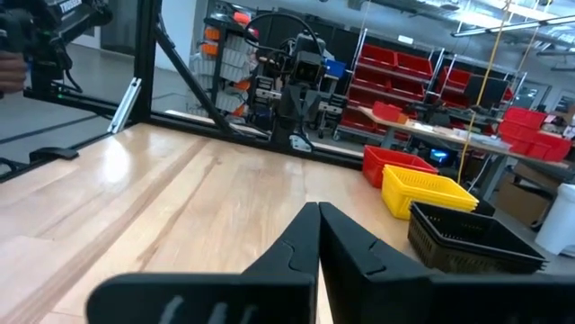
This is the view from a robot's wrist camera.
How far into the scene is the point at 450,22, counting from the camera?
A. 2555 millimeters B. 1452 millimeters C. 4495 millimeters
C.
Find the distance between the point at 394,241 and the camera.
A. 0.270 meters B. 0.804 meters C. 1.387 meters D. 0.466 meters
D.
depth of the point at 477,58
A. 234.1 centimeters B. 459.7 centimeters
B.
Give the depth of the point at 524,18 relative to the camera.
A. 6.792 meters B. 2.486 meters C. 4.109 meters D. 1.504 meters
C.
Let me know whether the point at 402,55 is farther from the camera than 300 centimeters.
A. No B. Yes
B.
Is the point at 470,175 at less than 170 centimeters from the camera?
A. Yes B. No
B.
